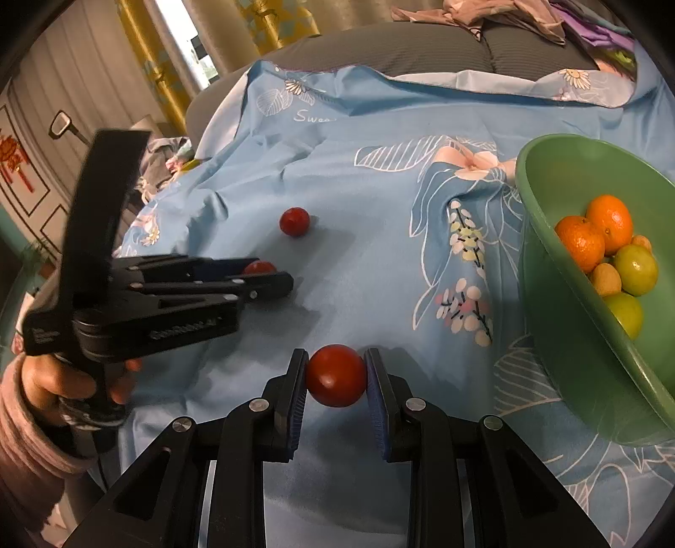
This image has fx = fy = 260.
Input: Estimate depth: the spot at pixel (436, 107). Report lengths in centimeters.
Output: 35.0 cm
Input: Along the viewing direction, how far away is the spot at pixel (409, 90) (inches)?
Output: 14.5 in
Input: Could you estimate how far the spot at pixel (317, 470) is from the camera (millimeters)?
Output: 110 mm
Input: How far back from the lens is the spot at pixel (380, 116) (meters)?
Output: 0.378 m
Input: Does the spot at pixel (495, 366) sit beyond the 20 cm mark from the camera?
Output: nope
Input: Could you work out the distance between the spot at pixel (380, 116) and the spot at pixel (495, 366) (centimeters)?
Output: 43.2 cm
